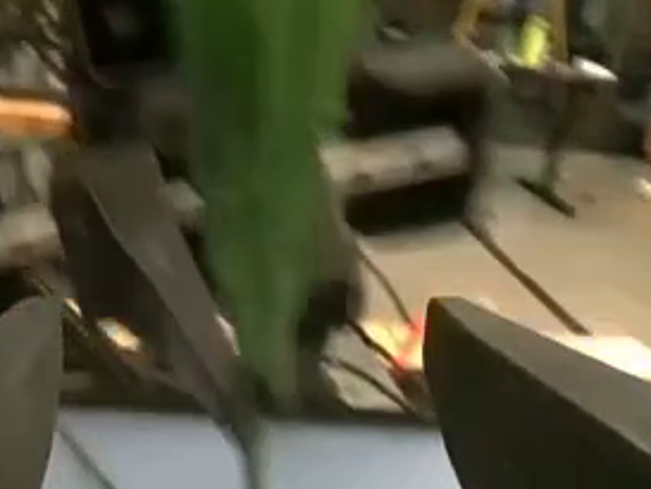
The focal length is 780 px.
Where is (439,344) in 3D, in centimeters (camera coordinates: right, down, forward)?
(1.5, 1.3, 11.0)

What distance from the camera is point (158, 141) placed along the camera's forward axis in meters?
0.218

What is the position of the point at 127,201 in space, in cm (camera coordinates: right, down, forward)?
(-5.1, -1.1, 19.4)

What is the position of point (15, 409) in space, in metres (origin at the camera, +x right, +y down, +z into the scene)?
(-0.032, 0.017, 0.078)

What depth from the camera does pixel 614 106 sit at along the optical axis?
5.042 m

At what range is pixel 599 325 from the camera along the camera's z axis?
119.13 inches

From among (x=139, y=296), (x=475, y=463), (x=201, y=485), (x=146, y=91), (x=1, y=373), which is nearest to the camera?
(x=1, y=373)

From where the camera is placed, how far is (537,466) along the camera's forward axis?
8.8 centimetres

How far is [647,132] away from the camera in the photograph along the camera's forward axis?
5084 millimetres

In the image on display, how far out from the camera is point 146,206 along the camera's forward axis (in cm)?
19.4

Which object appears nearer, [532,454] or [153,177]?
[532,454]

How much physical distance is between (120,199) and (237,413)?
6.4 centimetres

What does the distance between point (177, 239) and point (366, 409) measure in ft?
1.544

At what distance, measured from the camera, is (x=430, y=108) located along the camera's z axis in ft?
0.754

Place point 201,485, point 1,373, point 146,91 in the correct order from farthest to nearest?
point 201,485
point 146,91
point 1,373

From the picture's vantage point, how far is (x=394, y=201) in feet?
0.792

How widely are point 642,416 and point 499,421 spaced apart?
1.9 cm

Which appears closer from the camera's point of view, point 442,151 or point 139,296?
point 139,296

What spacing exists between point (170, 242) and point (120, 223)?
14 millimetres

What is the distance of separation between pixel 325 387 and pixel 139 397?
0.495 ft

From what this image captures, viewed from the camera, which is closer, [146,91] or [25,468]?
[25,468]

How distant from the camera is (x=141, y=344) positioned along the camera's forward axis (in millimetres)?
197

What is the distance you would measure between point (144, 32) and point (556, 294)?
319.9 cm
